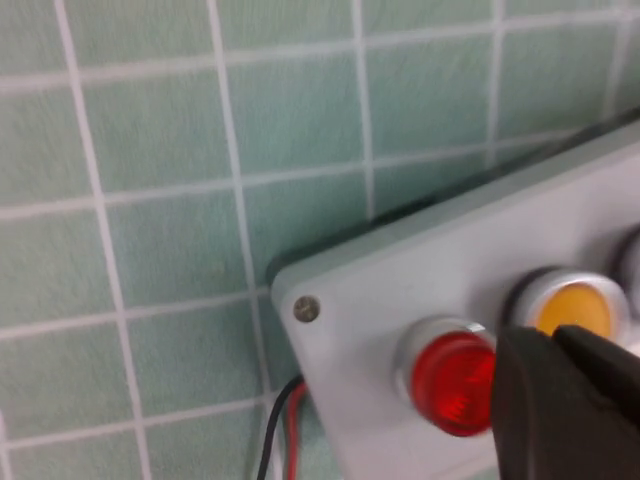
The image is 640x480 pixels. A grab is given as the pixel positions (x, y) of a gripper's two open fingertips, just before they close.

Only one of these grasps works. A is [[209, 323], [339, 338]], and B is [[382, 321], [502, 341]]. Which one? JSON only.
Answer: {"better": "B", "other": "misses"}

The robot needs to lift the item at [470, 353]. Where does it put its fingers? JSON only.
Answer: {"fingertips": [[360, 359], [510, 373]]}

